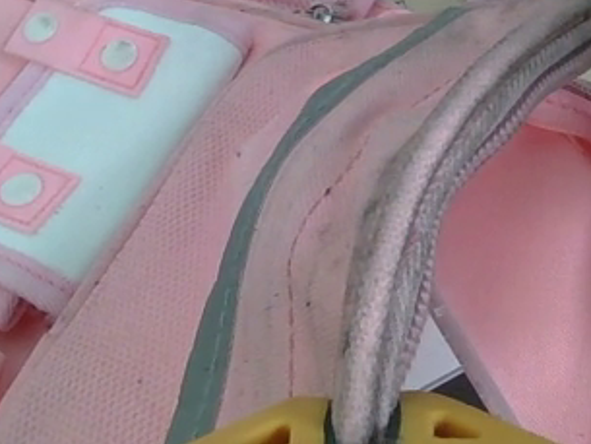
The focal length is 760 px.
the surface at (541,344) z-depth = 0.19 m
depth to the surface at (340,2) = 0.32 m
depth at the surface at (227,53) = 0.27 m
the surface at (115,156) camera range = 0.25 m
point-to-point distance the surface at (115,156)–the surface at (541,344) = 0.14 m
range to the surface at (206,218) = 0.21 m
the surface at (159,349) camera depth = 0.20 m
